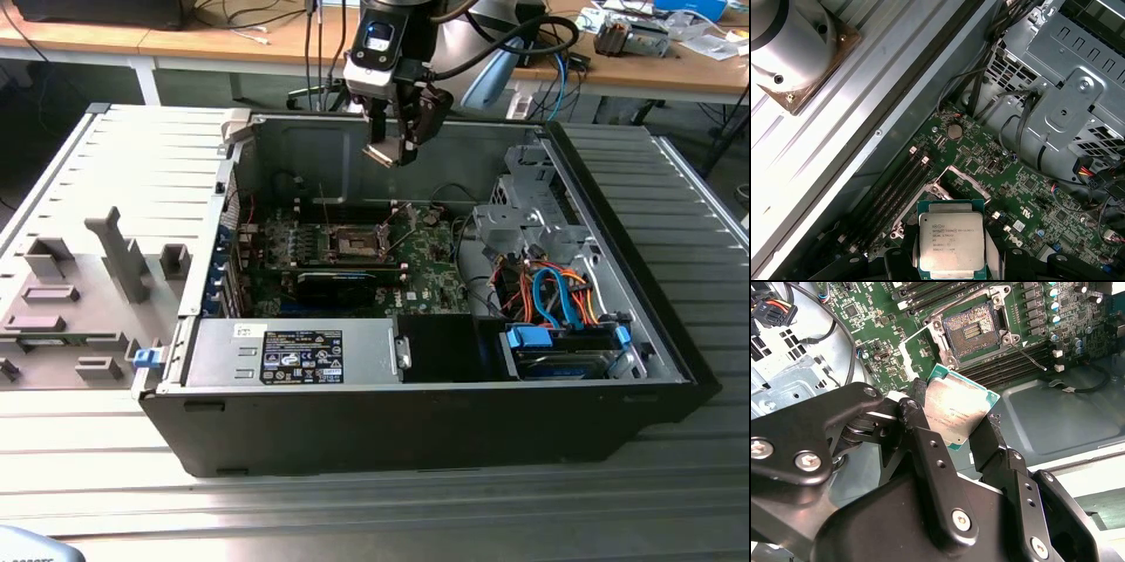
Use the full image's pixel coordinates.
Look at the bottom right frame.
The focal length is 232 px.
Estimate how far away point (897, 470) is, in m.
0.100
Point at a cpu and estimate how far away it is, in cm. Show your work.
Location: (957, 411)
Edges: (925, 395), (978, 423)
Span in pixels = sqrt((978 - 925)^2 + (423 - 395)^2) = 60 px
Physical span: about 3.9 cm
Distance from the camera = focal length * physical span / span in pixels = 232 * 3.9 / 60 = 15.1 cm
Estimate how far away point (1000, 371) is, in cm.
30.2
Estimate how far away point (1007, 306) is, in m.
0.258
